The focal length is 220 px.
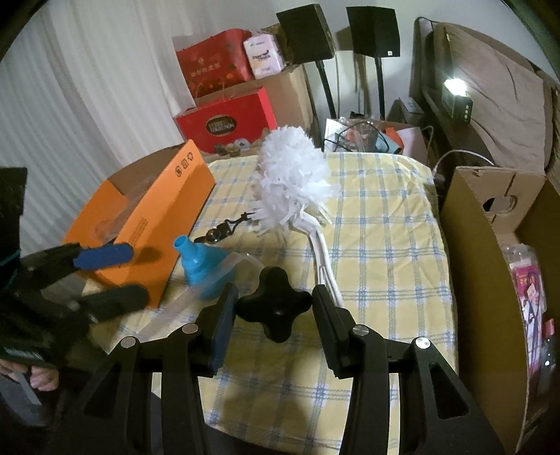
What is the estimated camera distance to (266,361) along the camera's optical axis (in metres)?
0.17

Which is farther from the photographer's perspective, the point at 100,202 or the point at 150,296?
the point at 100,202

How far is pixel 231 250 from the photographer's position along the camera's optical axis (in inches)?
10.12

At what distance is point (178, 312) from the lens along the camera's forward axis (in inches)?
8.07

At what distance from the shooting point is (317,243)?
0.23 meters

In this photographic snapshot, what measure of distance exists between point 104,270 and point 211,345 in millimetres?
165

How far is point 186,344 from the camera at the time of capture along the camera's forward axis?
6.4 centimetres

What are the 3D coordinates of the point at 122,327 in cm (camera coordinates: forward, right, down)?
(20.4, -19.8, 12.1)

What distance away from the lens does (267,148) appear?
0.27 meters

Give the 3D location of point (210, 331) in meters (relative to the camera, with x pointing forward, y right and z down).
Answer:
(0.074, -0.025, 0.038)

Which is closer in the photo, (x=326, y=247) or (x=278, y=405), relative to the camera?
(x=278, y=405)

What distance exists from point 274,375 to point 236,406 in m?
0.05

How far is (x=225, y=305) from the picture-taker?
0.09 meters

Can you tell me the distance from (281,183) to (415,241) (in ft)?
0.53

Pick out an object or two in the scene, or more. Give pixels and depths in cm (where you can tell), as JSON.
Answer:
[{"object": "duster", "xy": [294, 179], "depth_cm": 21.8}, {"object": "brown cardboard box", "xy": [490, 252]}, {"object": "black four-lobed knob", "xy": [275, 303], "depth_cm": 10.5}]

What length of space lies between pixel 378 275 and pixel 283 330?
0.13 m

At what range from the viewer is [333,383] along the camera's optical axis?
147 mm

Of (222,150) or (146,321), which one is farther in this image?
(222,150)
